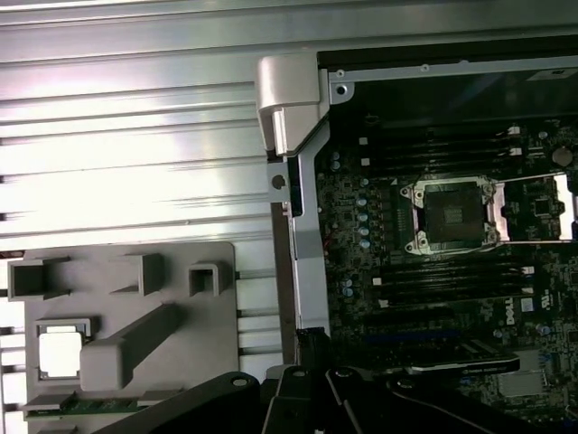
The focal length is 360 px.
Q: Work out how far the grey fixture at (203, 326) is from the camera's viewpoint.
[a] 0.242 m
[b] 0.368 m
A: [b] 0.368 m
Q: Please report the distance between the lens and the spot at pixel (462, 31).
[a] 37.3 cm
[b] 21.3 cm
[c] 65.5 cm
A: [a] 37.3 cm
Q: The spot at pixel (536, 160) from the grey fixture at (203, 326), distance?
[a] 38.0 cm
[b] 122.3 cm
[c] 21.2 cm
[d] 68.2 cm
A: [a] 38.0 cm
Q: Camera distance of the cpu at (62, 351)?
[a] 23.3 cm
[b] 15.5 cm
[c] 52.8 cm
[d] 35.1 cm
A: [d] 35.1 cm
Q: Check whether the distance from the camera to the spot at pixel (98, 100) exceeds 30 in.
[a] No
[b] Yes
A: [a] No
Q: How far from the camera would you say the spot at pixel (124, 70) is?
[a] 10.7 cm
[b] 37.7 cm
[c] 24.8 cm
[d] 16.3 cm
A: [b] 37.7 cm
